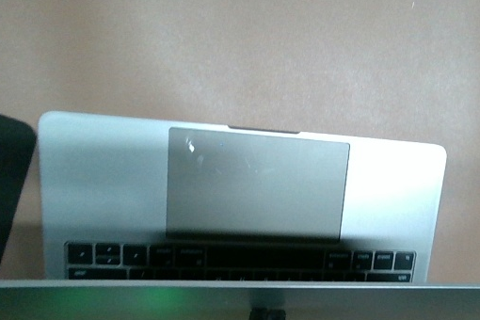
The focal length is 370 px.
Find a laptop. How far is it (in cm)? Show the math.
Position in the image: (149, 199)
Opposite edges: (41, 195), (438, 201)
Size in pixels = √((438 - 41)² + (201 - 195)²) = 397 px
True size ≈ 30.2 cm
Depth = focal length × true size / size in pixels = 370 × 30.2 / 397 = 28.1 cm
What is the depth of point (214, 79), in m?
0.263
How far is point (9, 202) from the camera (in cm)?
25.3
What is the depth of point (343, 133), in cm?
28.7
